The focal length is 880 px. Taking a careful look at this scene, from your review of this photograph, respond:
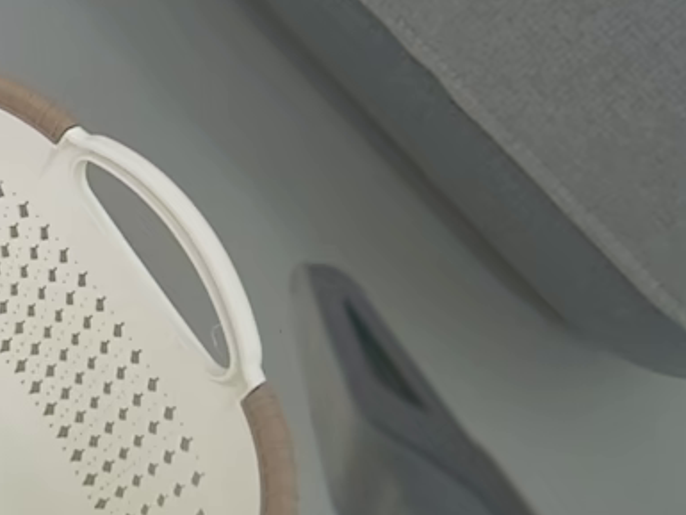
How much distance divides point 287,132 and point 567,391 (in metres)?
0.225

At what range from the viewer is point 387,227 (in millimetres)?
561

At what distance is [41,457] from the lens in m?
0.373

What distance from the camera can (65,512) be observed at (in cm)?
37.0

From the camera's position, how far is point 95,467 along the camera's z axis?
1.193 ft

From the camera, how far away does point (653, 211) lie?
0.449m

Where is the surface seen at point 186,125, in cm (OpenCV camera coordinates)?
(-9.2, -7.7, 51.9)

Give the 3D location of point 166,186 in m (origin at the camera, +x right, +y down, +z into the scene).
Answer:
(-0.056, -0.022, 0.281)

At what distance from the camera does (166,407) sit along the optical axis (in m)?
0.317

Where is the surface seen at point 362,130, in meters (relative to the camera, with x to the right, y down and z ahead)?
(0.012, -0.082, 0.588)

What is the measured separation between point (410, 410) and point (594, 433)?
0.509 m

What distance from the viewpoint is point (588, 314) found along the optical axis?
534 millimetres

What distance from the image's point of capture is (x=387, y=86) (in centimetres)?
52.3

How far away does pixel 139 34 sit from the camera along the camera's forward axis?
53.5cm

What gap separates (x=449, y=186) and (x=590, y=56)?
0.144 metres
